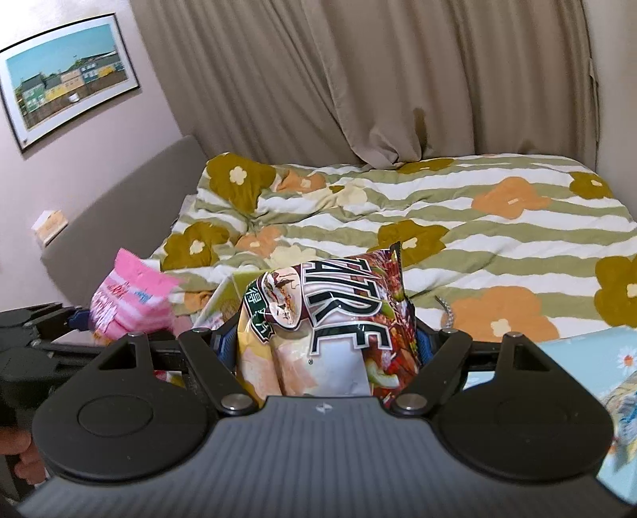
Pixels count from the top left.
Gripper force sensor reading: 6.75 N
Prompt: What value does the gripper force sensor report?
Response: The gripper force sensor reports 6.75 N.

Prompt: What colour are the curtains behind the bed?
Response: Greyish beige

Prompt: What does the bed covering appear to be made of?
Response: Woven fabric

Prompt: What's the depth to the spot at pixel (247, 216)? Give it in inches. Return JSON.
Response: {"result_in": 47.3}

Prompt: Give me the depth of the spot seen at (227, 295). Give it in inches. Return JSON.
Response: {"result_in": 16.9}

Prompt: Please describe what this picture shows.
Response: A black gripper holds a colourful snack-style packet in front of a bed with striped, floral bedding, with a pink packet to the left, curtains behind and a framed picture on the wall.

